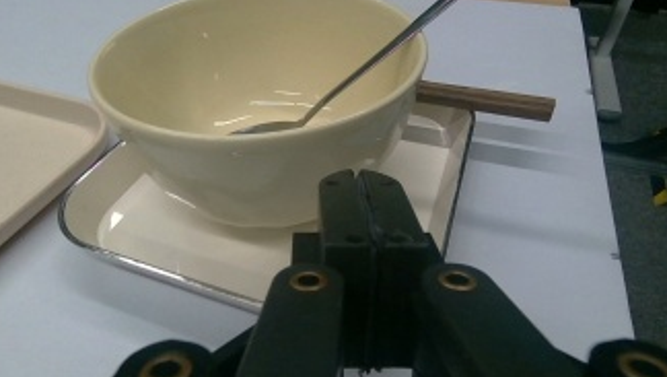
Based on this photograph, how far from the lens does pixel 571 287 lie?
0.169 metres

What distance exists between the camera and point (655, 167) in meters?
1.194

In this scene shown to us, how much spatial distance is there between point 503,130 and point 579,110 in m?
0.050

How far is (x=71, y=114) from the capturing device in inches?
9.36

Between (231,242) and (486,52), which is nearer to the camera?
(231,242)

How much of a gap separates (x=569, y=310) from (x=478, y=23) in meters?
0.237

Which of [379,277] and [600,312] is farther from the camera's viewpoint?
[600,312]

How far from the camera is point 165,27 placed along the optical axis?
190 millimetres

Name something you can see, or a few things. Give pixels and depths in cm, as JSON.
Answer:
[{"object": "small square plate", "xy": [153, 231], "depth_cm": 18.7}, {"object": "cream bowl", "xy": [258, 104], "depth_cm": 22.1}]

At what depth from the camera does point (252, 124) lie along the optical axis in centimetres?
21.8

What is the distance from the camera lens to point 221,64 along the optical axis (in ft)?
0.693

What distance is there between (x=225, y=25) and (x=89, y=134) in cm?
9.6

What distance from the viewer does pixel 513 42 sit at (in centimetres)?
30.8

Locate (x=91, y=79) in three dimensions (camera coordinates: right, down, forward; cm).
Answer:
(-8.1, -3.7, 14.6)

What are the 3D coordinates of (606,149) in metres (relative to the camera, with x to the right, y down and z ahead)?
(0.745, -0.107, 1.240)

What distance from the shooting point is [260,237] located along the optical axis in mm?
183

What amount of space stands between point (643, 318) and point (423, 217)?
0.943 meters

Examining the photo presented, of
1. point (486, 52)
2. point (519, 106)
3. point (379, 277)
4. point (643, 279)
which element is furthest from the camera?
point (643, 279)
